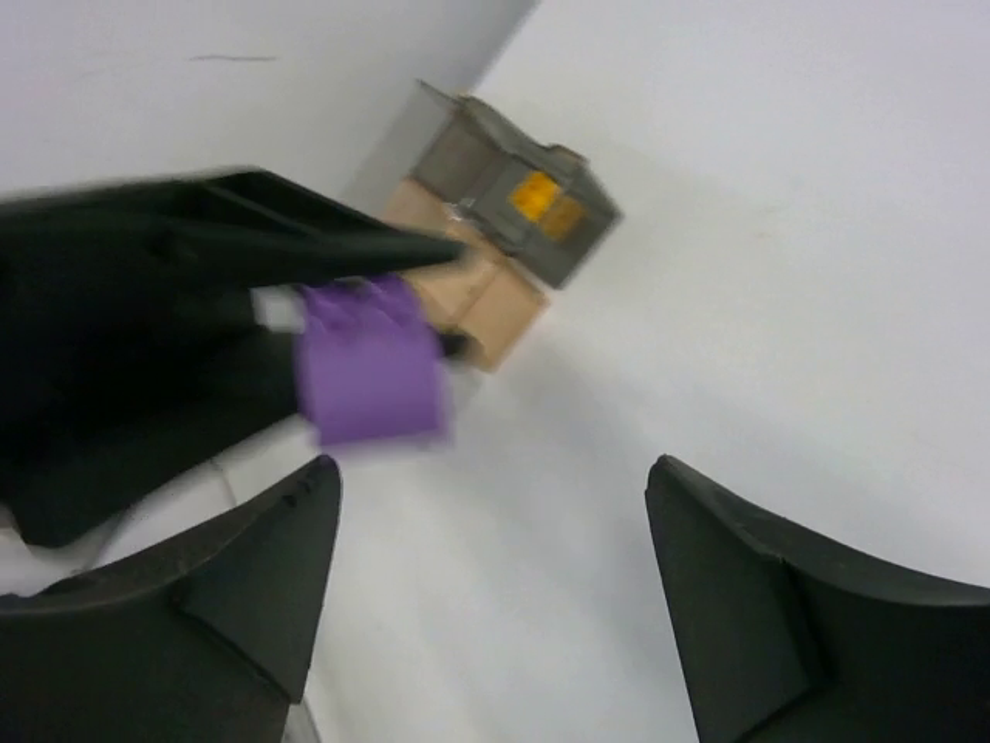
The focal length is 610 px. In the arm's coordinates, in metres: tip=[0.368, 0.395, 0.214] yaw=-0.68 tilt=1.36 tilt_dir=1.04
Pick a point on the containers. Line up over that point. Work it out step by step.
Containers: pixel (495, 217)
Going straight down, the gripper lands at: (745, 580)
Gap right in the image ~ -0.145 m
Gap up in the image ~ 0.308 m
Image right, in the arm's axes = (cos(yaw), sin(yaw)) = (cos(-0.68), sin(-0.68)) = (0.778, -0.629)
Image up, in the arm's axes = (-sin(yaw), cos(yaw)) = (0.629, 0.778)
Move = gap right * image right + gap up * image up = -0.145 * (0.778, -0.629) + 0.308 * (0.629, 0.778) = (0.081, 0.331) m
New position = tip + move = (0.368, 0.395) + (0.081, 0.331) = (0.449, 0.726) m
Length of the move = sqrt(0.081**2 + 0.331**2) = 0.341 m
Lined up before the move (within 0.02 m)? 0.341 >= 0.02, so no
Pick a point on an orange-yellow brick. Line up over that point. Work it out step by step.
Orange-yellow brick: pixel (534, 192)
Going straight down, the gripper lands at: (745, 580)
Gap right in the image ~ -0.093 m
Gap up in the image ~ 0.290 m
Image right, in the arm's axes = (cos(yaw), sin(yaw)) = (cos(-0.68), sin(-0.68)) = (0.778, -0.629)
Image up, in the arm's axes = (-sin(yaw), cos(yaw)) = (0.629, 0.778)
Move = gap right * image right + gap up * image up = -0.093 * (0.778, -0.629) + 0.290 * (0.629, 0.778) = (0.110, 0.284) m
New position = tip + move = (0.368, 0.395) + (0.110, 0.284) = (0.478, 0.679) m
Length of the move = sqrt(0.110**2 + 0.284**2) = 0.305 m
Lined up before the move (within 0.02 m)? 0.305 >= 0.02, so no
